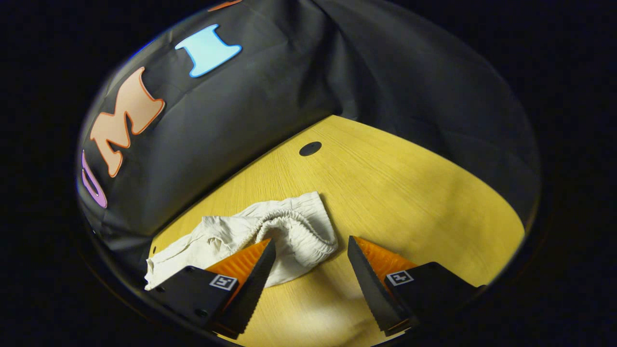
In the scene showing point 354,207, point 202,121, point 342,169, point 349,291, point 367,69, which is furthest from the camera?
point 367,69

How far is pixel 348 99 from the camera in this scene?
1.414 ft

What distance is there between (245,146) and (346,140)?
0.914 ft

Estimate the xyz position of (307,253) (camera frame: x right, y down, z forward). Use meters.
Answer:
(-0.002, 0.088, 0.140)

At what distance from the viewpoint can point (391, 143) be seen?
0.247 meters

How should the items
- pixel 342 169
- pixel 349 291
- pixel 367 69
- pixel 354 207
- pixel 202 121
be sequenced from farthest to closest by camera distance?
pixel 367 69 > pixel 202 121 > pixel 342 169 > pixel 354 207 > pixel 349 291

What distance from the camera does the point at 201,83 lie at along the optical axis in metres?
0.254

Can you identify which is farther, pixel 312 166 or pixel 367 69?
pixel 367 69

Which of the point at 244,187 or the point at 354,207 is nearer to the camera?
the point at 354,207

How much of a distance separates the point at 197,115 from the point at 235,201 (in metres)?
0.283

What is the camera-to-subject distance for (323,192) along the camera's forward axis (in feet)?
0.754

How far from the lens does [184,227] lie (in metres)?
0.346

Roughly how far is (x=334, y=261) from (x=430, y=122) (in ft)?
1.682

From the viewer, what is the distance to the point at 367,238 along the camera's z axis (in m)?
0.147

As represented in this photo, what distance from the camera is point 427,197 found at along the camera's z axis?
0.145 meters

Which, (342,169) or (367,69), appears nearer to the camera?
(342,169)

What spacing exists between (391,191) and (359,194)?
1.72 inches

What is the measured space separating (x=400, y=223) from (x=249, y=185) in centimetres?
31.7

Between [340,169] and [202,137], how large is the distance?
0.371 metres

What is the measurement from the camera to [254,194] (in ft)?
0.996

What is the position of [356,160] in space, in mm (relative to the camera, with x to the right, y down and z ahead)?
(82, -34, 253)

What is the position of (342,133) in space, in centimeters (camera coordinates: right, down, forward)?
(7.8, -11.9, 34.3)

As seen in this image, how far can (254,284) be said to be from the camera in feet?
0.242
